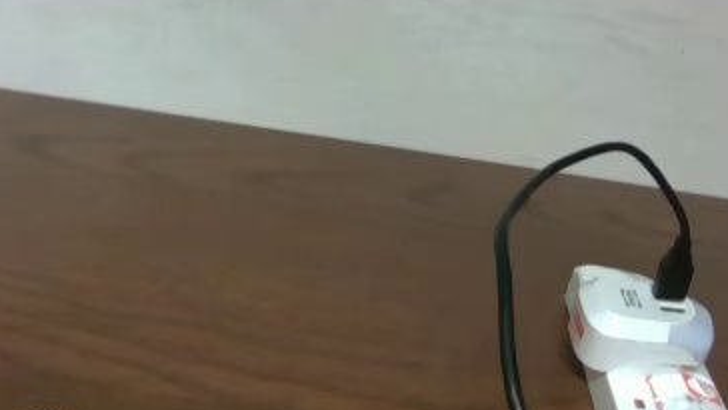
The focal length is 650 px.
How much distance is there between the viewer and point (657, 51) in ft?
1.860

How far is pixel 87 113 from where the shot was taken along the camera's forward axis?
24.51 inches

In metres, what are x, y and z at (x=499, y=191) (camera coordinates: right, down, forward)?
(0.121, -0.012, 0.577)

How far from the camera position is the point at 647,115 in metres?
0.594

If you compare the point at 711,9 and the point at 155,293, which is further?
the point at 711,9

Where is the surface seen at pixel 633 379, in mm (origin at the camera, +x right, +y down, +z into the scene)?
(142, 91, 331)

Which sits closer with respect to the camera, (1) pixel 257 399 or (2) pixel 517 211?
(1) pixel 257 399

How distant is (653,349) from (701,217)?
0.297 metres

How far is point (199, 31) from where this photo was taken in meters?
0.594

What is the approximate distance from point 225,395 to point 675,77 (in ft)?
1.567

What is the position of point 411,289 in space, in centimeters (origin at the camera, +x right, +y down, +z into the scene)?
(3.1, 5.6, 42.7)

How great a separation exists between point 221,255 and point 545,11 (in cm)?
34.3

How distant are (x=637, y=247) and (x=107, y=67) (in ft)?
1.640

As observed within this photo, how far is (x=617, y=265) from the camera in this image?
486mm

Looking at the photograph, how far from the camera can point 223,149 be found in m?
0.589

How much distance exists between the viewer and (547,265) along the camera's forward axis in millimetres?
475

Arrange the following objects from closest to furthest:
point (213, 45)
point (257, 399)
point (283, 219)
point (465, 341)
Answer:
point (257, 399) < point (465, 341) < point (283, 219) < point (213, 45)

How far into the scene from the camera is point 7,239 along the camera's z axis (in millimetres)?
431

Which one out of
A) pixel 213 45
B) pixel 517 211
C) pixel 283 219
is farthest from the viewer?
pixel 213 45

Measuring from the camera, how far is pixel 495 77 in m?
0.588

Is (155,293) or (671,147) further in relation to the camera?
(671,147)

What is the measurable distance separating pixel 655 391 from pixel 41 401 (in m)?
0.306

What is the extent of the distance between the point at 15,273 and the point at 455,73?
38.6 centimetres
